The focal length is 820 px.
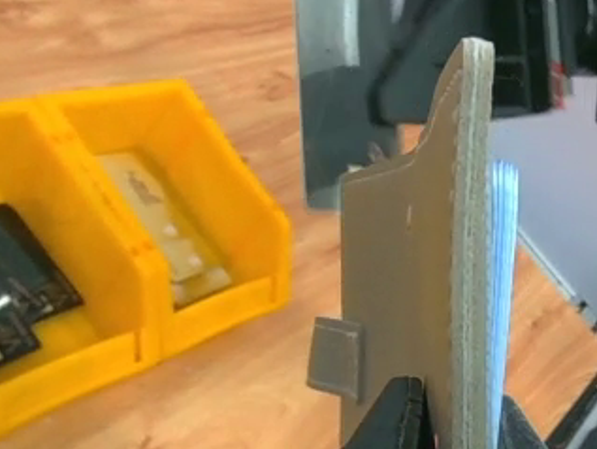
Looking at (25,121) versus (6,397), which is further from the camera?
(25,121)

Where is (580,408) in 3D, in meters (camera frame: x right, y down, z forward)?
(0.290, 0.189, 0.794)

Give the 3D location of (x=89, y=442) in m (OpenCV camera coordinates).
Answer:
(-0.126, 0.135, 0.524)

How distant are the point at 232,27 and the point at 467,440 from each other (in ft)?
2.587

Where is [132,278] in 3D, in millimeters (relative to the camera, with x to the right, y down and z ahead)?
(-98, 34, 526)

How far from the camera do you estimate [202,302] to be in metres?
0.566

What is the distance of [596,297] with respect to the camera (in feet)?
3.161

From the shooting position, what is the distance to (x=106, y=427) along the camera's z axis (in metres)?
0.535

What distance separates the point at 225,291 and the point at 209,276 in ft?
0.170

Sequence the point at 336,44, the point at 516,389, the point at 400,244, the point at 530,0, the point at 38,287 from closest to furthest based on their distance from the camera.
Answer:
the point at 400,244, the point at 336,44, the point at 530,0, the point at 38,287, the point at 516,389

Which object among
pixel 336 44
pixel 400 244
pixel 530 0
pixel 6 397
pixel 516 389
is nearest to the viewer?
pixel 400 244

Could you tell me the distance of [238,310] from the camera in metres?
0.593

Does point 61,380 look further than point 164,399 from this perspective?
No

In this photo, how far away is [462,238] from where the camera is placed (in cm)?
11.3

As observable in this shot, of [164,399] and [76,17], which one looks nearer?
[164,399]

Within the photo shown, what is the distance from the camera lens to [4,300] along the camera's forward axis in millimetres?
534

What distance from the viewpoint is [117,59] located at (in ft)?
2.448

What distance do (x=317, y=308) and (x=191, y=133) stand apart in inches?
6.70

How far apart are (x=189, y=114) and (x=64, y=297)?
6.49 inches

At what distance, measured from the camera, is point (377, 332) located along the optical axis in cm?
16.6

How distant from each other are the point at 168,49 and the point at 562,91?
505mm

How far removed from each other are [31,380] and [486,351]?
415 mm

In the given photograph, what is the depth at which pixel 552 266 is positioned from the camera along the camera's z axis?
97.6 cm
